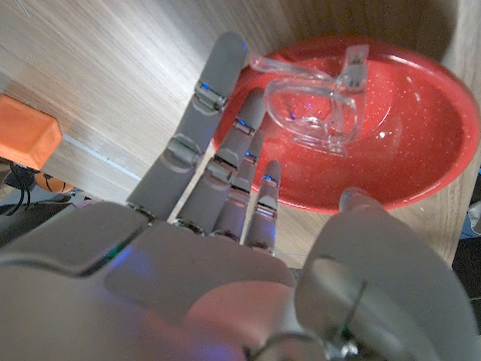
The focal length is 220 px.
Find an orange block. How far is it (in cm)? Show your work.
Location: (14, 130)
Opposite edges: (4, 157), (27, 106)
Span in the image = √((27 − 4)² + (157 − 106)²) = 56 px
Actual span ≈ 6.5 cm
Distance from the camera = focal length × actual span ÷ span in the image = 220 × 6.5 ÷ 56 = 25.5 cm
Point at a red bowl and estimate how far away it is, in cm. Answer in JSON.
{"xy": [411, 151], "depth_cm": 15.8}
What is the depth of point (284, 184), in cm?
22.6
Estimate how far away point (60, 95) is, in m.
0.24
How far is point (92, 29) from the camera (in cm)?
16.8
